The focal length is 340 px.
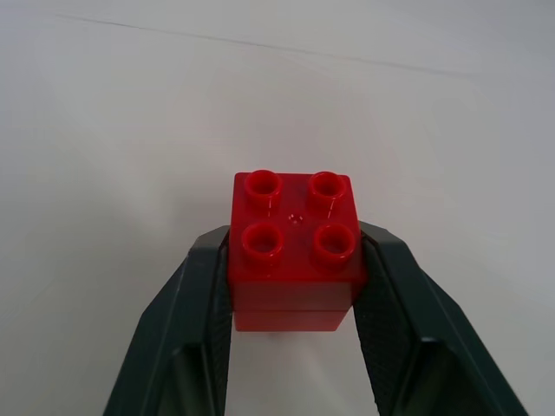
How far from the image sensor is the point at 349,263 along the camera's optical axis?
76 millimetres

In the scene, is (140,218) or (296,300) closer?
(296,300)

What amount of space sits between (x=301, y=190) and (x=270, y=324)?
37 millimetres

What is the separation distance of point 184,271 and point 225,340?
0.017 meters

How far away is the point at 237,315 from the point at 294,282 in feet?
0.072

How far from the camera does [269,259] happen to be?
0.072m

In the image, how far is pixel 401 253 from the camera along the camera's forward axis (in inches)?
2.78

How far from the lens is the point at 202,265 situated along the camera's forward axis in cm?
6.8

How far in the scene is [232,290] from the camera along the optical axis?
77mm

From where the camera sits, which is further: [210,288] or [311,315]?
[311,315]

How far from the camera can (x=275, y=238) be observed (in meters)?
0.077

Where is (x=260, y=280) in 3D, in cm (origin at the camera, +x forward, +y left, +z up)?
(7.4, 0.2, -1.6)

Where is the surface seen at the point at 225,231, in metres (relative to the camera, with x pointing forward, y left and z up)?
(0.084, 0.011, -0.006)

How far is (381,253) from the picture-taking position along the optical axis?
7.1cm

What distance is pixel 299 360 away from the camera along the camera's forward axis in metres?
0.083

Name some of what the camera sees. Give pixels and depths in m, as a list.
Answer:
- red cube (295, 246): 0.078 m

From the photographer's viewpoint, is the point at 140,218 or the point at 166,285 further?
the point at 140,218

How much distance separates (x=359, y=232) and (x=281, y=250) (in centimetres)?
1.9
